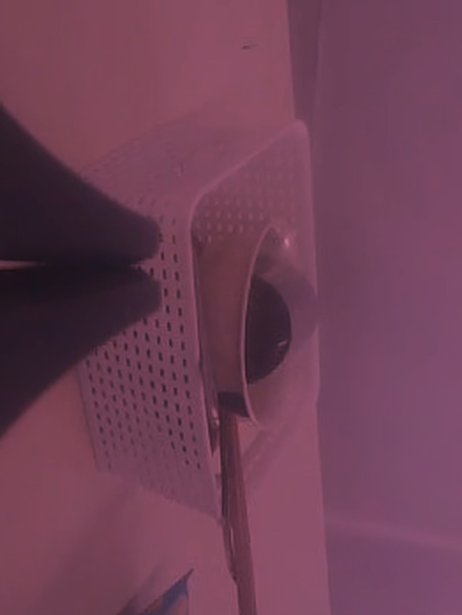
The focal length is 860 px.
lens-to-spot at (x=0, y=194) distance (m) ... 0.077
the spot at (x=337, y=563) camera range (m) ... 1.259
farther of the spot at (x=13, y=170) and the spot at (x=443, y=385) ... spot at (x=443, y=385)
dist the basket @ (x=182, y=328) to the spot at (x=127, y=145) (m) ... 0.126
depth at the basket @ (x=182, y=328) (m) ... 0.476
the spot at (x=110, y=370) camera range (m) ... 0.522
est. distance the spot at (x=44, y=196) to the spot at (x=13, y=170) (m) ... 0.007
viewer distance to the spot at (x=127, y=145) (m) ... 0.527
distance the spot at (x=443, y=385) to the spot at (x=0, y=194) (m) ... 0.974
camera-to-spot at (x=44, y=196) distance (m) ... 0.086
